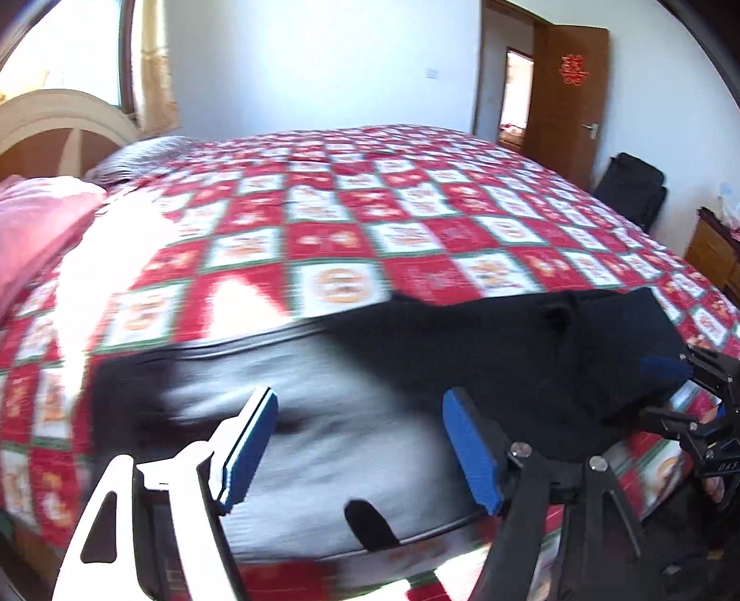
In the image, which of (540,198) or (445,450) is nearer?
(445,450)

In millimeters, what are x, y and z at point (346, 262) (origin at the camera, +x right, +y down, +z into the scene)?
(-23, -39, 293)

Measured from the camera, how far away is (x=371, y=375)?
18.1 cm

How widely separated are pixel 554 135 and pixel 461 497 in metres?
3.130

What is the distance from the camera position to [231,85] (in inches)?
61.21

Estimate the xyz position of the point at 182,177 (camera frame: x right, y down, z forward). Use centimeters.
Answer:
(-48.9, -33.5, 60.3)

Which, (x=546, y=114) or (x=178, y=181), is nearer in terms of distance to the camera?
(x=178, y=181)

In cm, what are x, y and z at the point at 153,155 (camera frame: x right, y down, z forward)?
(-86.0, -60.4, 81.9)

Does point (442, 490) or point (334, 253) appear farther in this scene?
point (334, 253)

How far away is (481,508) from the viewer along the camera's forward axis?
0.121 metres

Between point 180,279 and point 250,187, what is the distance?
0.300 m

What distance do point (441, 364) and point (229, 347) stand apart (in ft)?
0.480

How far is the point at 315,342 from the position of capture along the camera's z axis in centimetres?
19.0

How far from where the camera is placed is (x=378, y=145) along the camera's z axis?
2.770 feet

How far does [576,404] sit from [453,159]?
74.0 cm

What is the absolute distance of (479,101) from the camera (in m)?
3.333

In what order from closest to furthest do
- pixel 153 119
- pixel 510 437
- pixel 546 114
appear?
pixel 510 437, pixel 153 119, pixel 546 114

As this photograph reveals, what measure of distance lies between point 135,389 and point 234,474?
5.57 inches

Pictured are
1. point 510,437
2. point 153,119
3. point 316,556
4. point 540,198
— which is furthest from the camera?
point 153,119

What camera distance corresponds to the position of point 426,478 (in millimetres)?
138

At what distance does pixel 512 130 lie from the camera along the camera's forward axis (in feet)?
12.183

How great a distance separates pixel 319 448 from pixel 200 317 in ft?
0.495

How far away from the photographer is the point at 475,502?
0.123 metres
